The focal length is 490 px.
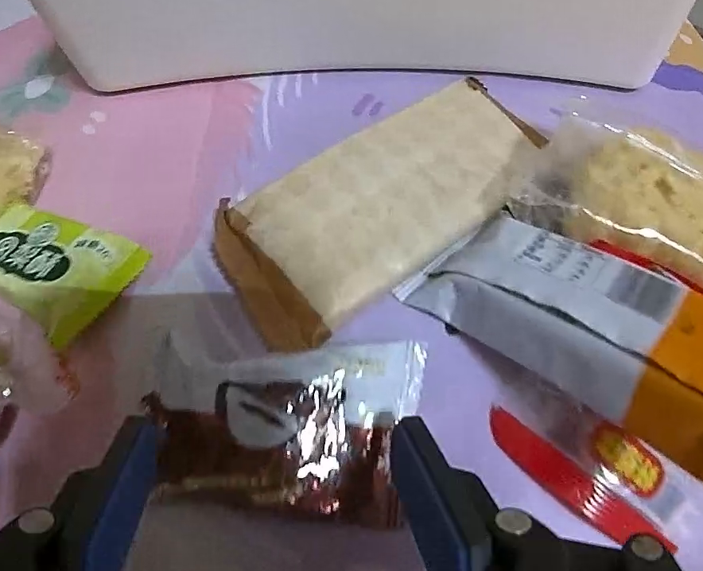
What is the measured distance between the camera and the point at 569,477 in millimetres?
126

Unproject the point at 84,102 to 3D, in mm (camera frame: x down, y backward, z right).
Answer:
(-97, -211, -134)

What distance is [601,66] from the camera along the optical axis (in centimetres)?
19.4

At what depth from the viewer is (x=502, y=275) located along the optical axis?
13.4 centimetres

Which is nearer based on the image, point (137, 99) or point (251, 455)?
point (251, 455)

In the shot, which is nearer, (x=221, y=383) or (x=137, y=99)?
(x=221, y=383)

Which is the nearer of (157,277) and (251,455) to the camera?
(251,455)

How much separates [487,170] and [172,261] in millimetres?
118

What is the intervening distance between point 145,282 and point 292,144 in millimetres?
80

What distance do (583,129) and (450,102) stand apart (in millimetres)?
53

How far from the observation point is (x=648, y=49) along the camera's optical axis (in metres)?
0.179

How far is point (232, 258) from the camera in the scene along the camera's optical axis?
0.158 meters

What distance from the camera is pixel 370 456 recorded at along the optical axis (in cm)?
12.7

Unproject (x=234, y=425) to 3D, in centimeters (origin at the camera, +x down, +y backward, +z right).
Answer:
(3.8, -12.4, -3.1)

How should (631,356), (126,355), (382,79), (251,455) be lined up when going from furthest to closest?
(382,79)
(126,355)
(251,455)
(631,356)

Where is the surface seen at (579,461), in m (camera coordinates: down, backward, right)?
(0.050, -0.126, 0.069)

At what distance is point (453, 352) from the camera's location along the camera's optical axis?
0.150 meters

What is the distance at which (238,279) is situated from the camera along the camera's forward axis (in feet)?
0.510

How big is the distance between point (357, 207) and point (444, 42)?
95 mm

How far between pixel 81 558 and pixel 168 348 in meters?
0.085

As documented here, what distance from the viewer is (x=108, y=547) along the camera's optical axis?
72mm

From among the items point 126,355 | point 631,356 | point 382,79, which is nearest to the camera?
point 631,356

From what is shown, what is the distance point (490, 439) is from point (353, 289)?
6.2 centimetres
